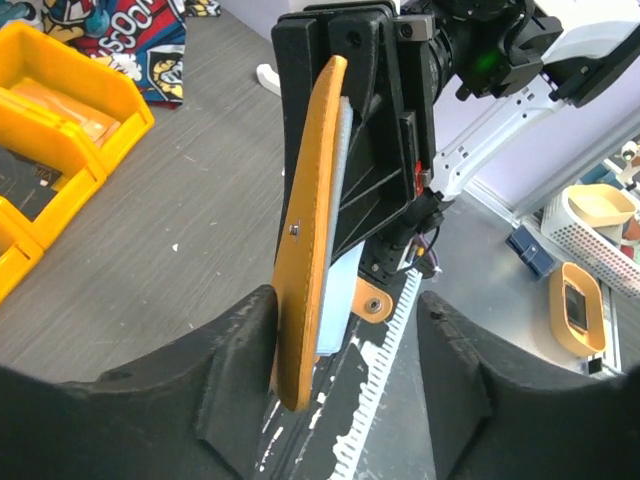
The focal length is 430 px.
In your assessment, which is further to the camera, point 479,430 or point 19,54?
point 19,54

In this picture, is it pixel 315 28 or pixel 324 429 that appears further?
pixel 324 429

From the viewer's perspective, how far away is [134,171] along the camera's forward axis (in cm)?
59.5

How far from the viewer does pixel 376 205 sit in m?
0.235

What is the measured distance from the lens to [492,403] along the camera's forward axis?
6.0 cm

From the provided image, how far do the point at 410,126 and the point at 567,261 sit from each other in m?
0.878

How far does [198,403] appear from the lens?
0.232 feet

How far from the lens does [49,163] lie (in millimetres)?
532

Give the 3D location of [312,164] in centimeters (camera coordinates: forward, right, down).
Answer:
(13.3, -0.2, -2.3)

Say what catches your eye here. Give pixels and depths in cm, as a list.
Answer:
- dark card (3, 172): 49.1 cm

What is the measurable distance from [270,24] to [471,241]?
1.935ft

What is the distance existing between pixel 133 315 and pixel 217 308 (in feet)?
0.306

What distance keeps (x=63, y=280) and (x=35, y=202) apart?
9.1 cm

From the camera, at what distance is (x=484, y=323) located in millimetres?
716

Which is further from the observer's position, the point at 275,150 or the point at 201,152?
the point at 275,150

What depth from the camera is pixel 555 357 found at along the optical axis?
29.36 inches

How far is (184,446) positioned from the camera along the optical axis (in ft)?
0.211

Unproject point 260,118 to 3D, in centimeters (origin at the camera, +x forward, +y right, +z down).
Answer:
(75.6, -10.1, -21.0)
